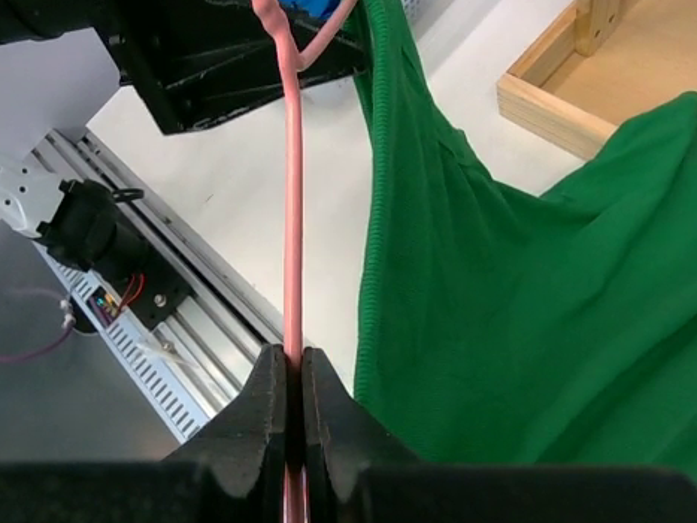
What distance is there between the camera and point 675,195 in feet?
1.608

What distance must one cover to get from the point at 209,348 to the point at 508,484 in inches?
24.09

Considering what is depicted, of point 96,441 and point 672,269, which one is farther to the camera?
point 96,441

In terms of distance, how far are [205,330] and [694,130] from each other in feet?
1.630

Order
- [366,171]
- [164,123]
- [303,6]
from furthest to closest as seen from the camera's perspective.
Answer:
[303,6]
[366,171]
[164,123]

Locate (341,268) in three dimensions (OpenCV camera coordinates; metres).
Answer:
(-0.008, 0.007, 0.609)

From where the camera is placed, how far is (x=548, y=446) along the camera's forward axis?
439mm

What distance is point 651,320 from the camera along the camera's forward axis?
0.454 meters

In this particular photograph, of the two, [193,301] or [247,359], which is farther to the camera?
[193,301]

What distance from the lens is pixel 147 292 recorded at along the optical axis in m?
0.667

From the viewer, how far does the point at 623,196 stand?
504mm

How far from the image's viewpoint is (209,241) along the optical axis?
677 mm

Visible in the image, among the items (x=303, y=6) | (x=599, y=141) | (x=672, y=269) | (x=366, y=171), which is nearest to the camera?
(x=672, y=269)

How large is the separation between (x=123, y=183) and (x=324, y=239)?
0.316 m

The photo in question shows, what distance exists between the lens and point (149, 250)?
68.5cm

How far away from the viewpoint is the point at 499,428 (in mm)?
460

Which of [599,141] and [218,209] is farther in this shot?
[218,209]

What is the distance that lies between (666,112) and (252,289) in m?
0.423

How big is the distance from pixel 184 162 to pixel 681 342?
1.886 feet

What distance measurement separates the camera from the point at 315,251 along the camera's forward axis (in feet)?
2.055

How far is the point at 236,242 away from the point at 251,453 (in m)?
0.600

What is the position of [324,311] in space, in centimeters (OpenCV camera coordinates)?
(-2.5, 5.1, 59.5)

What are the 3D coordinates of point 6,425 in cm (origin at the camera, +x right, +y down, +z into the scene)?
(-40.9, 19.6, 66.2)
